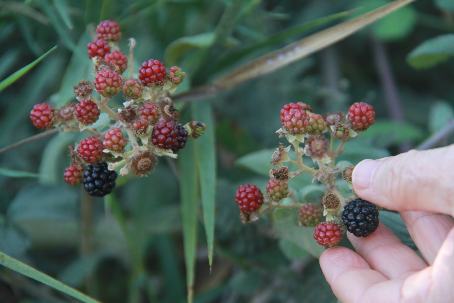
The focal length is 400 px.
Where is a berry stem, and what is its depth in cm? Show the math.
Pixel: (131, 57)
Edges: (131, 79), (132, 37)
Size in the image = √((132 − 131)² + (79 − 37)²) = 42 px
Real size ≈ 1.9 cm
Depth = focal length × real size / size in the image = 400 × 1.9 / 42 = 18.1 cm
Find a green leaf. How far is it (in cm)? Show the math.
Pixel: (206, 169)
Edges: (204, 101), (210, 265)
Size in the image = √((210 − 204)² + (265 − 101)²) = 164 px
Real size ≈ 8.9 cm
Depth = focal length × real size / size in the image = 400 × 8.9 / 164 = 21.7 cm
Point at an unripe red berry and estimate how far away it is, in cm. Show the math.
Pixel: (294, 118)
Edges: (286, 104), (303, 133)
Size in the image = √((303 − 286)² + (133 − 104)²) = 34 px
Real size ≈ 1.3 cm
Depth = focal length × real size / size in the image = 400 × 1.3 / 34 = 15.3 cm
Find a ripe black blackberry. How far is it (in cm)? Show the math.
Pixel: (360, 217)
Edges: (349, 201), (371, 233)
Size in the image = √((371 − 349)² + (233 − 201)²) = 39 px
Real size ≈ 1.5 cm
Depth = focal length × real size / size in the image = 400 × 1.5 / 39 = 15.4 cm
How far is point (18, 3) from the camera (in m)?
0.263
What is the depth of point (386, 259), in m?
0.167
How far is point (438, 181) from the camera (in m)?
0.148
